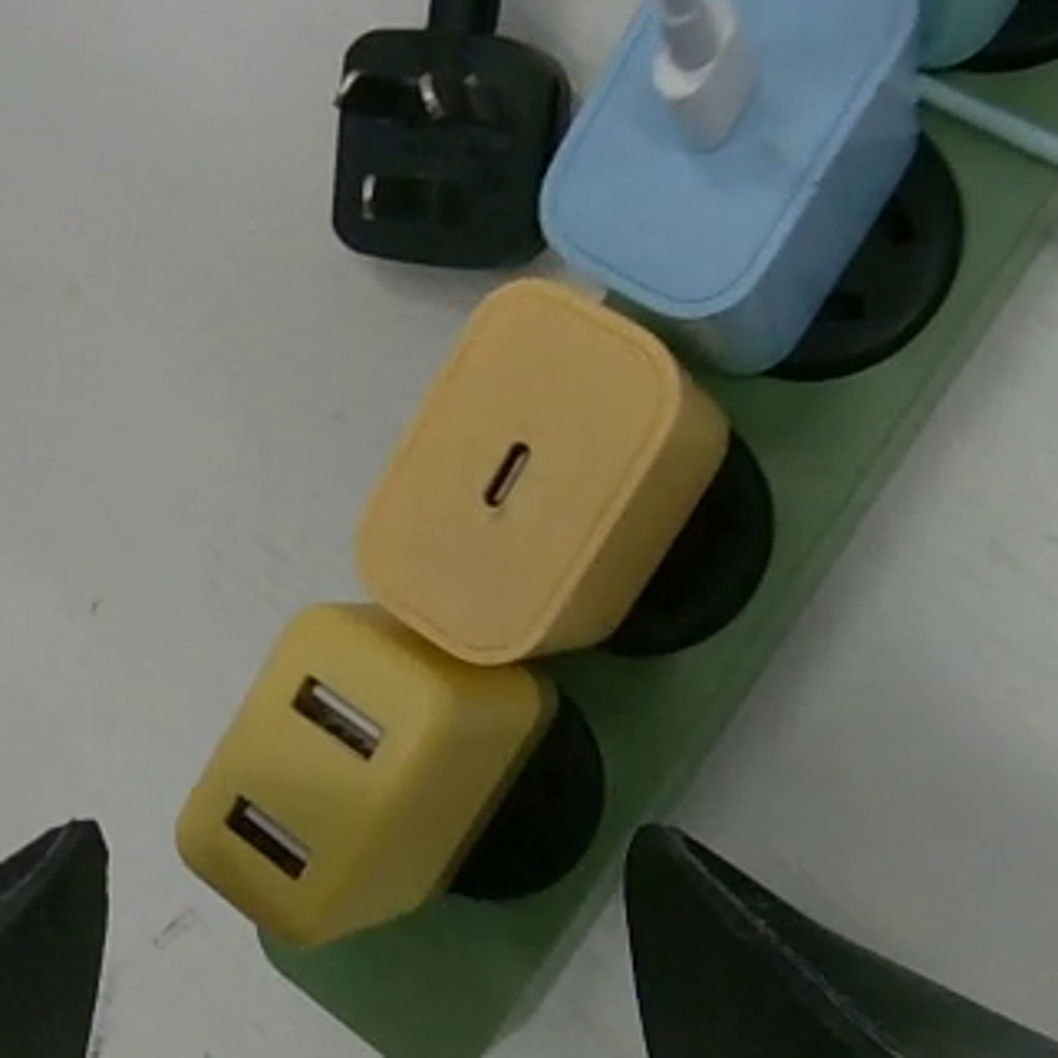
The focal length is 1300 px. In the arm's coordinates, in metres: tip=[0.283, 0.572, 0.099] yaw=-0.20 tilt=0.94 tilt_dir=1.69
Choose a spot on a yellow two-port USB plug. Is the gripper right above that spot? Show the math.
Yellow two-port USB plug: at (367, 776)
Where the gripper would land: (387, 852)
Offset right in the image: about -0.001 m
Offset up in the image: about 0.009 m
Image right, in the arm's axes = (cos(yaw), sin(yaw)) = (cos(-0.20), sin(-0.20)) = (0.980, -0.199)
Image up, in the arm's axes = (-sin(yaw), cos(yaw)) = (0.199, 0.980)
Move = offset right * image right + offset up * image up = -0.001 * (0.980, -0.199) + 0.009 * (0.199, 0.980) = (0.001, 0.009) m
Goal = tip + move = (0.283, 0.572) + (0.001, 0.009) = (0.284, 0.581) m
Length of the move = sqrt(0.001^2 + 0.009^2) = 0.009 m
Lined up (within 0.02 m)? 0.009 < 0.02, so yes
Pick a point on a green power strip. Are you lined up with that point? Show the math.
Green power strip: at (812, 519)
Where the gripper would land: (387, 852)
Offset right in the image: about 0.045 m
Offset up in the image: about 0.043 m
Image right, in the arm's axes = (cos(yaw), sin(yaw)) = (cos(-0.20), sin(-0.20)) = (0.980, -0.199)
Image up, in the arm's axes = (-sin(yaw), cos(yaw)) = (0.199, 0.980)
Move = offset right * image right + offset up * image up = 0.045 * (0.980, -0.199) + 0.043 * (0.199, 0.980) = (0.053, 0.033) m
Goal = tip + move = (0.283, 0.572) + (0.053, 0.033) = (0.336, 0.605) m
Length of the move = sqrt(0.053^2 + 0.033^2) = 0.062 m
Lined up (within 0.02 m)? 0.062 >= 0.02, so no
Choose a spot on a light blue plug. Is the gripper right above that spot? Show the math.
Light blue plug: at (736, 120)
Where the gripper would land: (387, 852)
Offset right in the image: about 0.042 m
Offset up in the image: about 0.078 m
Image right, in the arm's axes = (cos(yaw), sin(yaw)) = (cos(-0.20), sin(-0.20)) = (0.980, -0.199)
Image up, in the arm's axes = (-sin(yaw), cos(yaw)) = (0.199, 0.980)
Move = offset right * image right + offset up * image up = 0.042 * (0.980, -0.199) + 0.078 * (0.199, 0.980) = (0.057, 0.068) m
Goal = tip + move = (0.283, 0.572) + (0.057, 0.068) = (0.340, 0.640) m
Length of the move = sqrt(0.057^2 + 0.068^2) = 0.089 m
Lined up (within 0.02 m)? 0.089 >= 0.02, so no
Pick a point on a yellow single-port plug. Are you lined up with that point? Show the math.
Yellow single-port plug: at (545, 512)
Where the gripper would land: (387, 852)
Offset right in the image: about 0.020 m
Offset up in the image: about 0.040 m
Image right, in the arm's axes = (cos(yaw), sin(yaw)) = (cos(-0.20), sin(-0.20)) = (0.980, -0.199)
Image up, in the arm's axes = (-sin(yaw), cos(yaw)) = (0.199, 0.980)
Move = offset right * image right + offset up * image up = 0.020 * (0.980, -0.199) + 0.040 * (0.199, 0.980) = (0.028, 0.035) m
Goal = tip + move = (0.283, 0.572) + (0.028, 0.035) = (0.311, 0.607) m
Length of the move = sqrt(0.028^2 + 0.035^2) = 0.045 m
Lined up (within 0.02 m)? 0.045 >= 0.02, so no
